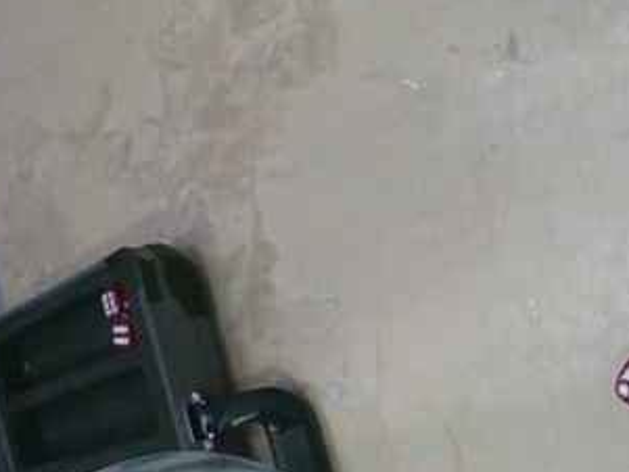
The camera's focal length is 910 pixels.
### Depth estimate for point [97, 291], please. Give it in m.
About 0.54 meters.

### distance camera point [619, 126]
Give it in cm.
About 38 centimeters.

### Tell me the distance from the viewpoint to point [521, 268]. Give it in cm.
About 41 centimeters.

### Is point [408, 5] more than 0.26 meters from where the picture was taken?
Yes.

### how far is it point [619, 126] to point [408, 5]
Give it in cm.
About 12 centimeters.

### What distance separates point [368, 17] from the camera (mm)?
About 455 millimeters.

